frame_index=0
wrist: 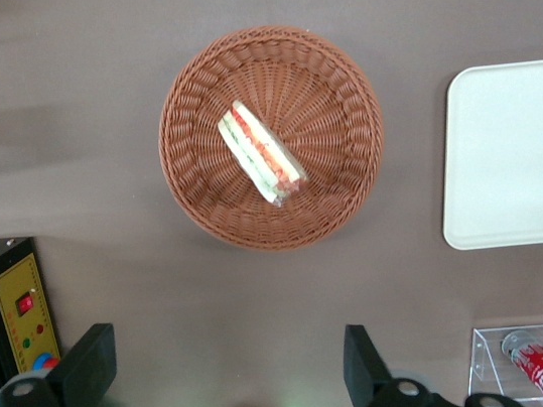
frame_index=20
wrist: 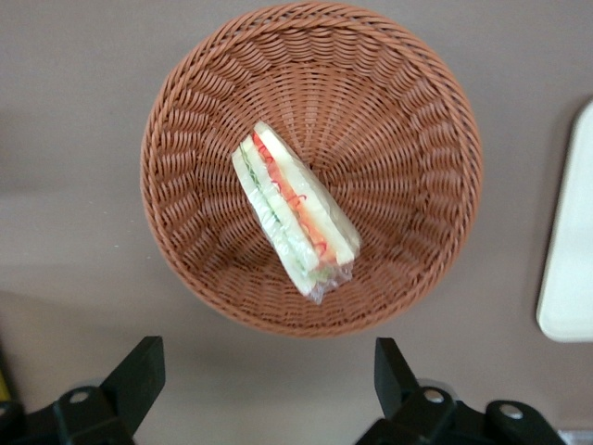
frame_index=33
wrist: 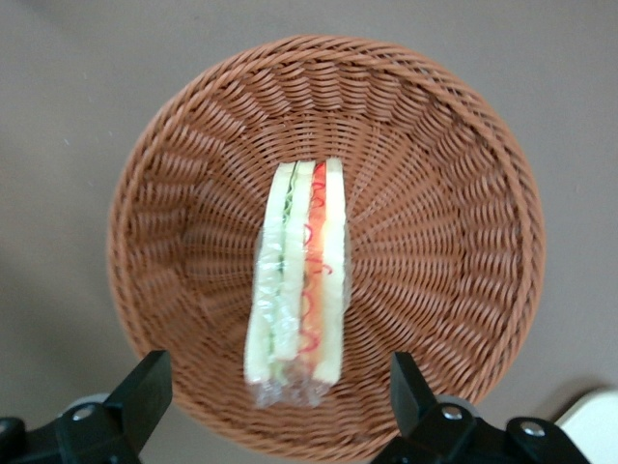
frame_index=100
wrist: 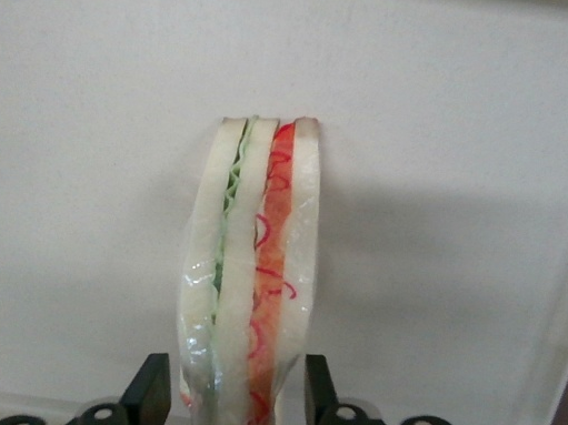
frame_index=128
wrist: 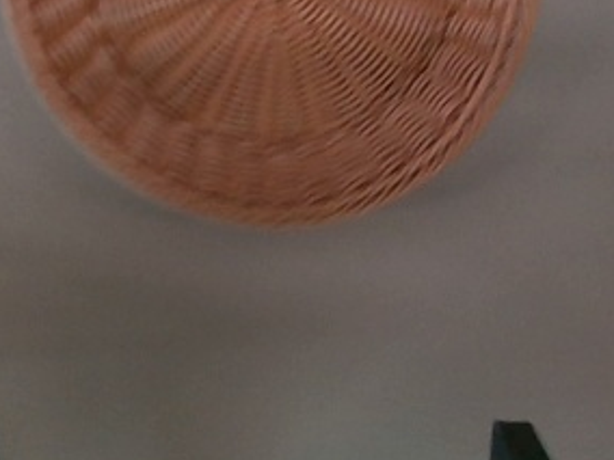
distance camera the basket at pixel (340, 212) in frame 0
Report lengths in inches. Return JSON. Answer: {"result_in": 21.2}
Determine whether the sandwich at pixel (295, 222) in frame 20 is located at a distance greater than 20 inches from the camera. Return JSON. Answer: {"result": false}
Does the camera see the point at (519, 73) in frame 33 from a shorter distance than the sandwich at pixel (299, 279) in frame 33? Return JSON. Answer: {"result": false}
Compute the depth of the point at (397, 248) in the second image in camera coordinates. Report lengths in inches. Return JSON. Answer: {"result_in": 14.2}
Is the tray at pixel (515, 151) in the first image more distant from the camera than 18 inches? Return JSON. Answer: {"result": true}
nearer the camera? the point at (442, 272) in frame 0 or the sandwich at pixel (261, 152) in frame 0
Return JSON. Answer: {"result": "sandwich at pixel (261, 152) in frame 0"}
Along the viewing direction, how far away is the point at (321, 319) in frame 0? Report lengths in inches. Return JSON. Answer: {"result_in": 25.4}
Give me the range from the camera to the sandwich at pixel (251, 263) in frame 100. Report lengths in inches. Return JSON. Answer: {"result_in": 6.2}
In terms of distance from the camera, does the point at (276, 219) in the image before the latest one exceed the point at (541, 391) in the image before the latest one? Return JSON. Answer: {"result": false}
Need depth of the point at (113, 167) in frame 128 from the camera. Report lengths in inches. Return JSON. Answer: {"result_in": 19.3}
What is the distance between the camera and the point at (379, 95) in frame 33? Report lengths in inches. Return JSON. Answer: {"result_in": 9.8}
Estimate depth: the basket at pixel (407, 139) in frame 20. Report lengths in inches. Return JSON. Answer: {"result_in": 13.0}
